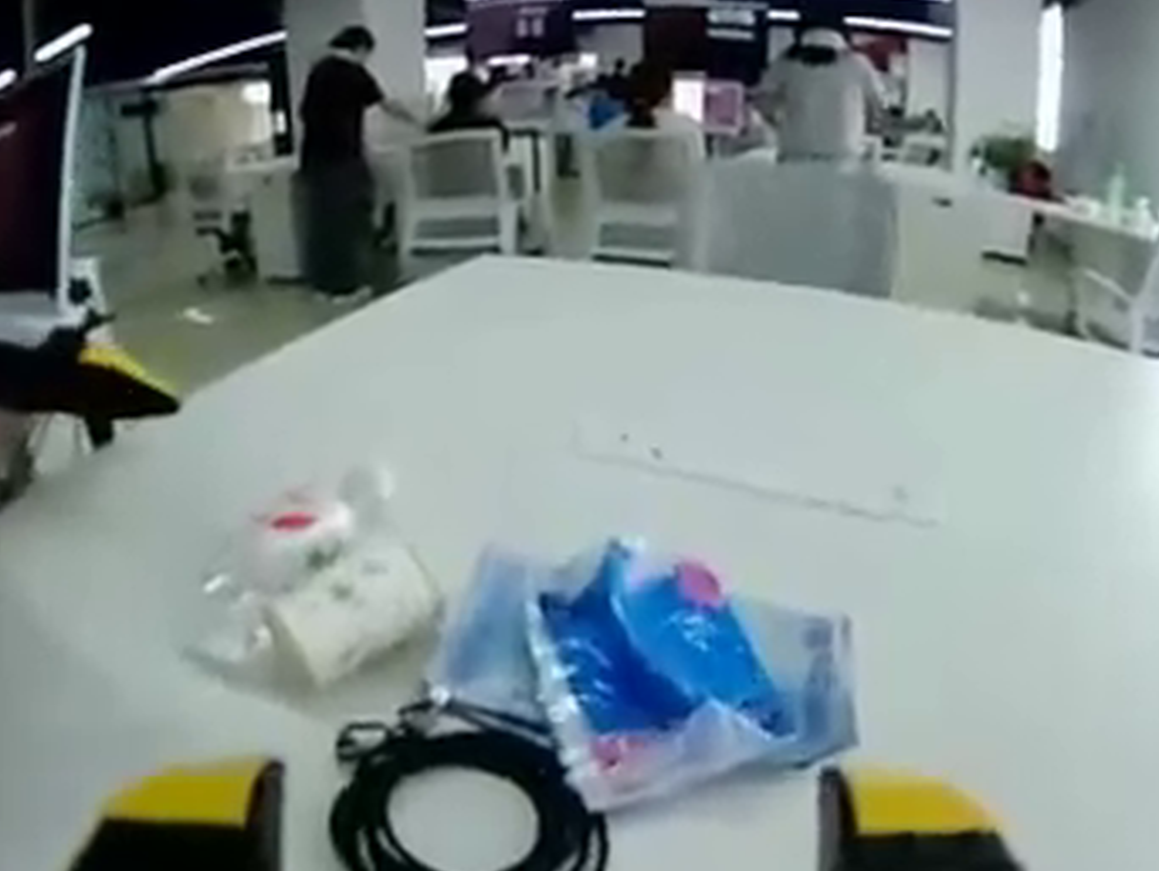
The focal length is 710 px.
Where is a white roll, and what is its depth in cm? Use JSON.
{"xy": [377, 594], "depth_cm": 35.2}
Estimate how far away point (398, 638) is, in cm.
36.4
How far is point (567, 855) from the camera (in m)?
0.261
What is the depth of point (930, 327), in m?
0.841
